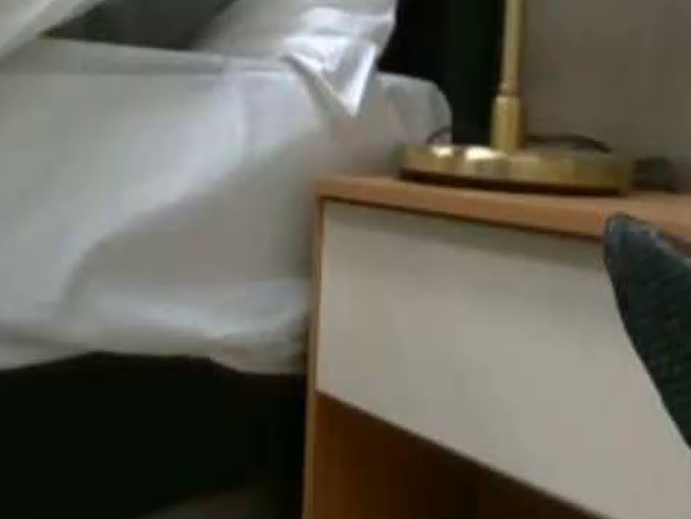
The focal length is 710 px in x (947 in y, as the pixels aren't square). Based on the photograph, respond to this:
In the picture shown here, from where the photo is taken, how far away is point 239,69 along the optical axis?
0.70 metres

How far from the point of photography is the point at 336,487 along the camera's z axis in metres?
0.79

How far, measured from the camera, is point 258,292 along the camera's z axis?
70.8cm

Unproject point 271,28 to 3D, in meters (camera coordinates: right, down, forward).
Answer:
(-0.084, -0.194, 0.787)

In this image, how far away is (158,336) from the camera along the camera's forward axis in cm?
63.1

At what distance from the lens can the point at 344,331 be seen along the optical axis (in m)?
0.71

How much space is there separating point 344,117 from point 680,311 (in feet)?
2.14

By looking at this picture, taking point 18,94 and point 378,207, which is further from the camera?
point 378,207

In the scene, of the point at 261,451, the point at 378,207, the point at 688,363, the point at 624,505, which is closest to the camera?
the point at 688,363

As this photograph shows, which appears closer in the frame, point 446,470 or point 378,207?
point 378,207

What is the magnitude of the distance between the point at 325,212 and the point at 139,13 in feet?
0.79

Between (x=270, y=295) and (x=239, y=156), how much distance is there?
113 millimetres

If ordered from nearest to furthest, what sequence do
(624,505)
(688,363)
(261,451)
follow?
(688,363)
(624,505)
(261,451)

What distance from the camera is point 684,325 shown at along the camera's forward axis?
108 millimetres

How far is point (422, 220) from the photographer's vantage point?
625 millimetres

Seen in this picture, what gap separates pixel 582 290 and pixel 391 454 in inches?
14.56

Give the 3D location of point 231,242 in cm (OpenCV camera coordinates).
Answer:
(-11.2, -1.2, 67.8)

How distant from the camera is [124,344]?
1.999 feet

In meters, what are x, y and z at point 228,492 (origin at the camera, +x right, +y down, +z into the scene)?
(-0.130, 0.191, 0.769)

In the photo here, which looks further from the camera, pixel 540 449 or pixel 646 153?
pixel 646 153

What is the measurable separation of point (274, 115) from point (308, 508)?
315 millimetres

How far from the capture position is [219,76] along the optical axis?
0.68 m

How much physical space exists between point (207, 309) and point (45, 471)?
18.5cm
